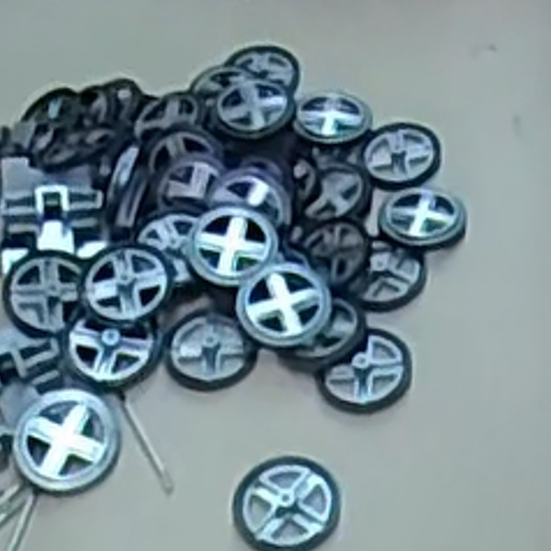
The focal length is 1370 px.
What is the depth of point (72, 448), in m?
0.371
